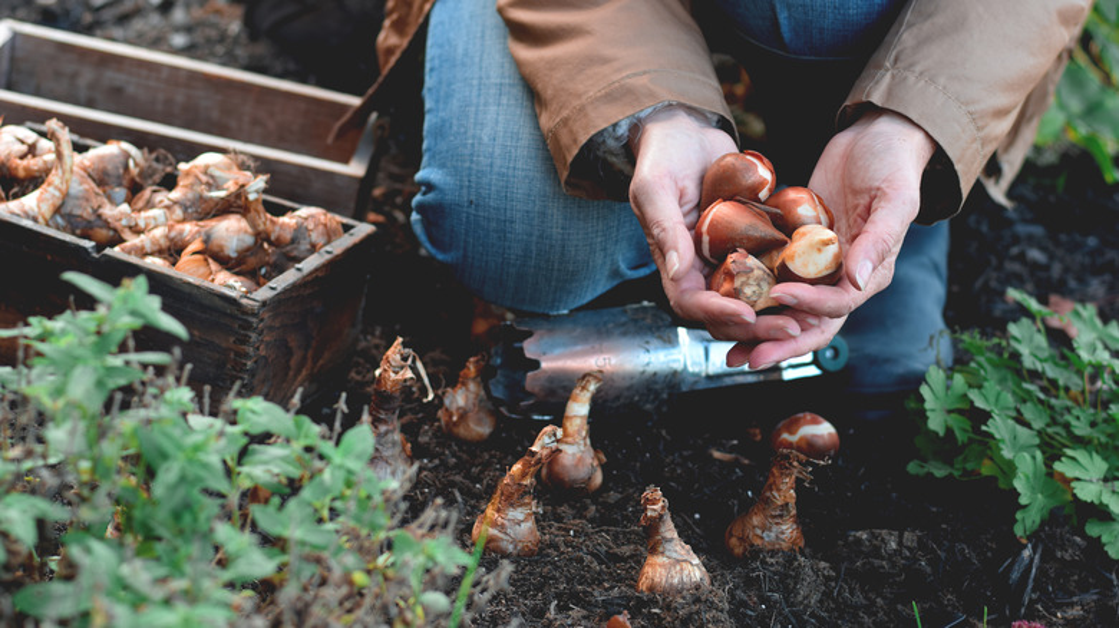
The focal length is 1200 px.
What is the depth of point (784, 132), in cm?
97.9
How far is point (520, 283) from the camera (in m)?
0.917
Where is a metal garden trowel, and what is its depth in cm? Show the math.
Pixel: (624, 362)
Edges: (489, 364), (845, 356)
Span in the image = √((845 - 489)² + (364 - 356)²) = 356 px
Physical span ≈ 25.0 cm
Depth = focal length × physical span / span in the image = 1200 × 25.0 / 356 = 84.3 cm
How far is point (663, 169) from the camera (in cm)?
74.6
